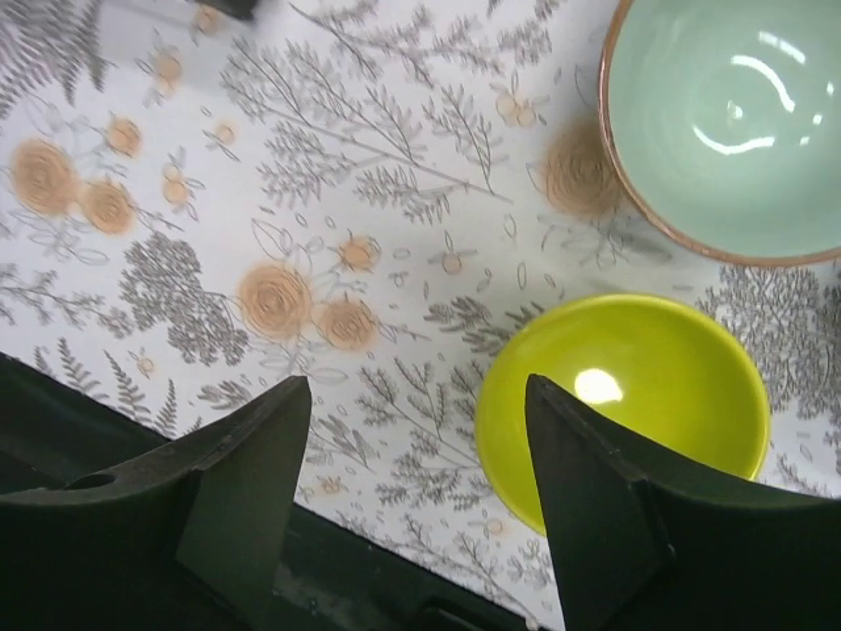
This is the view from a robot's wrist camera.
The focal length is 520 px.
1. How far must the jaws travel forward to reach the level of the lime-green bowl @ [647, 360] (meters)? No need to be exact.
Approximately 0.06 meters.
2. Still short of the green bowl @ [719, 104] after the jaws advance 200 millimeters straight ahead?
Nope.
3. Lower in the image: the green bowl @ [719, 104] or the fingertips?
The fingertips.
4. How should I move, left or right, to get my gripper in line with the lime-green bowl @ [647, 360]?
Right.
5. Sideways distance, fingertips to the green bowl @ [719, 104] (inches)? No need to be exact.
5 inches to the right.
